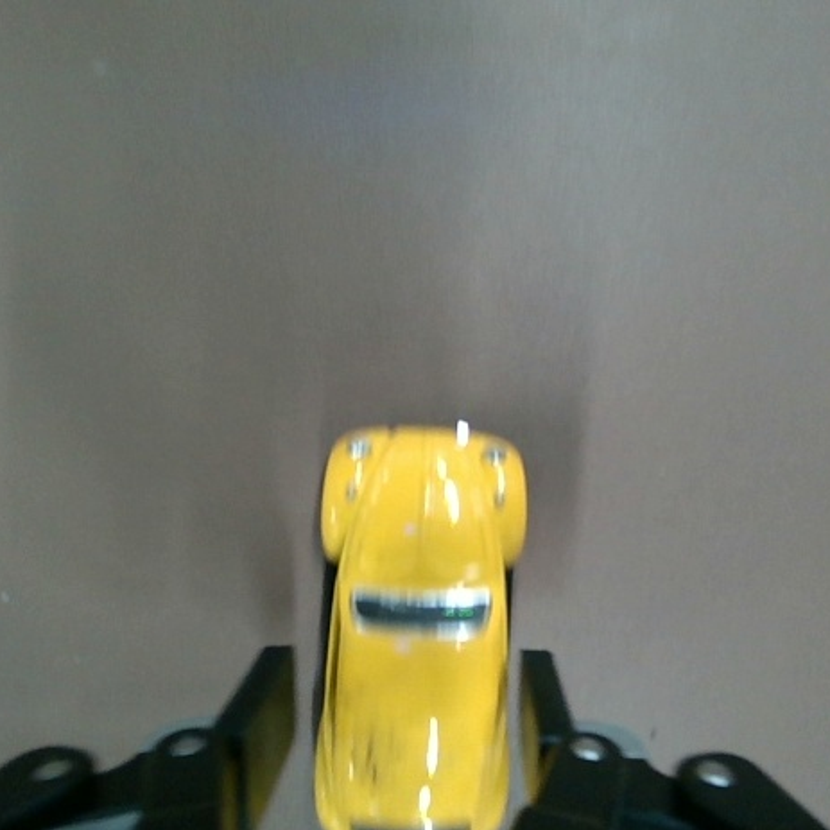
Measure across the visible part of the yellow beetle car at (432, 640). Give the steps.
Real span ≈ 3.6 cm
Endpoints: (329, 638), (508, 642)
Apparent span = sqrt((508 - 329)^2 + (642 - 638)^2) = 179 px
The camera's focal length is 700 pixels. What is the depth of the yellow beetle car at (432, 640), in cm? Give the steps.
Distance = focal length * real span / apparent span = 700 * 3.6 / 179 = 14.1 cm
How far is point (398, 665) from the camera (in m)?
0.132
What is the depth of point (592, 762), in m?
0.110
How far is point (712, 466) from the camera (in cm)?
17.9
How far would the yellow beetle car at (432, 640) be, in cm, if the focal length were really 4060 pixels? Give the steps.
Distance = focal length * real span / apparent span = 4060 * 3.6 / 179 = 81.7 cm
